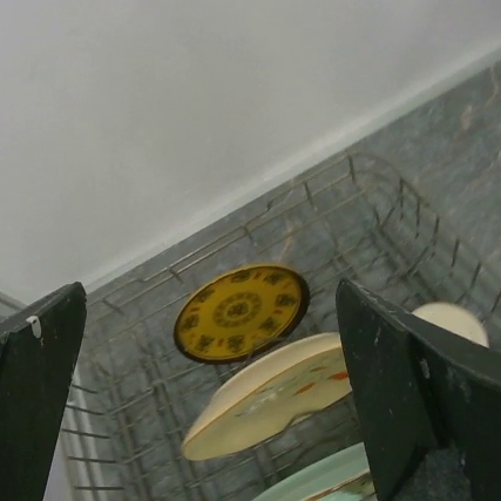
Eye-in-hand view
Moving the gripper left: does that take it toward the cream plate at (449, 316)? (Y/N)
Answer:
N
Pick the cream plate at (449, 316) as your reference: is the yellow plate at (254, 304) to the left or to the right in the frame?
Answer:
Left
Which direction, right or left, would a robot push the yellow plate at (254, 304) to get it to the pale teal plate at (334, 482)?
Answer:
Right
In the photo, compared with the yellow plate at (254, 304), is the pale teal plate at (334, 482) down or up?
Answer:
Down
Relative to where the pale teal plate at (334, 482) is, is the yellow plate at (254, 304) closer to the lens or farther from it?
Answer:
Farther
